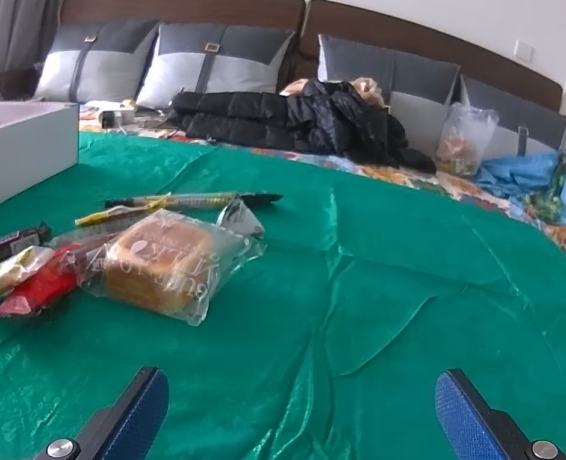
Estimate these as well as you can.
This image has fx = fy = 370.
Camera-to-point at (555, 219) range (m)? Roughly is fine. Answer in a sentence.
Answer:
The point at (555, 219) sits 1.01 meters from the camera.
Which has the larger distance to the camera, the point at (213, 382) or the point at (227, 8)? Answer in a sentence.
Answer:
Between the point at (227, 8) and the point at (213, 382), the one that lies farther from the camera is the point at (227, 8).
How far away from the viewer does the point at (283, 286) sit (m)? Roughly is fine. Answer in a sentence.
Answer:
The depth of the point at (283, 286) is 0.33 meters.
What distance separates the point at (130, 374) from the camera (m)? Roughly is fine. Answer in a sentence.
Answer:
Along the camera's viewing axis, the point at (130, 374) is 0.21 meters out.
Let me know whether the point at (557, 114) is farther from the camera than 0.9 meters. Write 1 for yes and 0 for no.
Answer:
1
